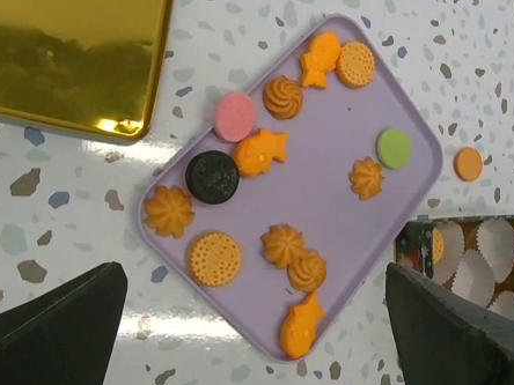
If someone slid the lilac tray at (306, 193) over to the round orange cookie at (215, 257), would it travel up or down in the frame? Down.
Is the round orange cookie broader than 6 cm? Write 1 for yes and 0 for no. 0
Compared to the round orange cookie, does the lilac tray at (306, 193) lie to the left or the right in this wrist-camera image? Right.
